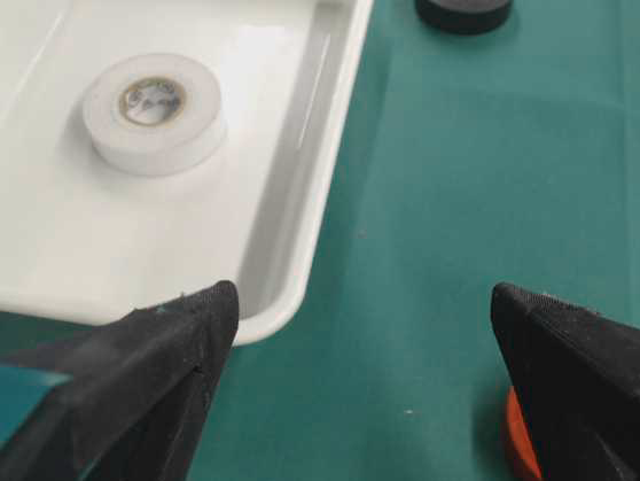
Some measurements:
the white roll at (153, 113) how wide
73 mm

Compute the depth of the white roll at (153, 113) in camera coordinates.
412 mm

